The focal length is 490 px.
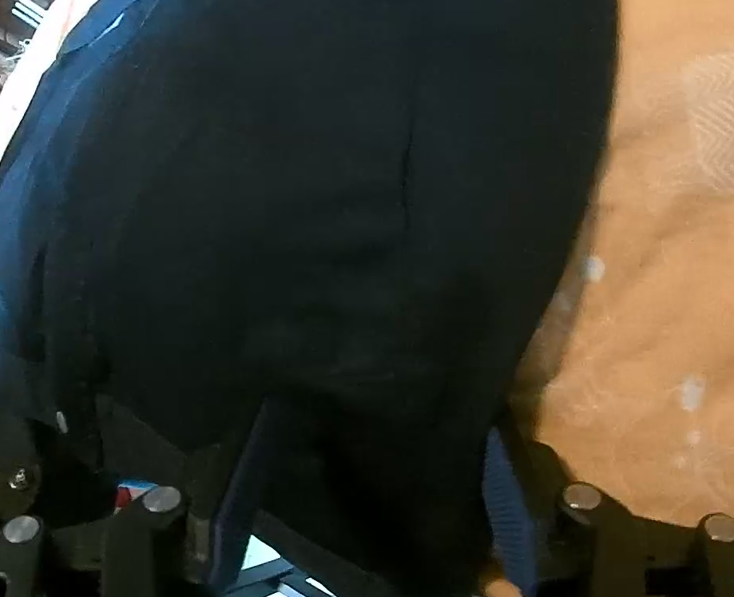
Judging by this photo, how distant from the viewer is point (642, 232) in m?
0.112

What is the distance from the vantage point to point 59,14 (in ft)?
2.346

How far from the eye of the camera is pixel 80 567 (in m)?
0.059

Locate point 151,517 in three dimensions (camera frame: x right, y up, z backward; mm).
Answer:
(-35, -36, -69)

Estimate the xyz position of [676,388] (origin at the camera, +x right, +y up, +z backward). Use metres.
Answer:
(0.073, -0.022, -0.097)

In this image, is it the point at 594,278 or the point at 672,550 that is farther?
the point at 594,278

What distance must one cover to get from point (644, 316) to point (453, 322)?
4.9 cm

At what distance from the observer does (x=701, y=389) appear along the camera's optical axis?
0.094 meters

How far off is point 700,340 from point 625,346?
0.77 inches

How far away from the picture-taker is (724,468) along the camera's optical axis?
8.5 cm

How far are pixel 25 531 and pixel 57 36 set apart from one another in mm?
888

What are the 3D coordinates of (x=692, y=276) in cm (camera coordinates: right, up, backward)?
(8.1, 0.5, -10.2)

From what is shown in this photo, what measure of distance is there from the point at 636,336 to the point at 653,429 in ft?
0.078

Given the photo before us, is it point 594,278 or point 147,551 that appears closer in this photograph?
point 147,551

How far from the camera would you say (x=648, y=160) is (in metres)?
0.115

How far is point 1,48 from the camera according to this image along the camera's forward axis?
4.252ft

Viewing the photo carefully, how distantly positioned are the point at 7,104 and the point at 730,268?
0.994 metres

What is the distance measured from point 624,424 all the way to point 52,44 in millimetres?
927

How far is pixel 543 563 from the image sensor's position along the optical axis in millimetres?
63

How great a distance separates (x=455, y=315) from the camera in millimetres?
121
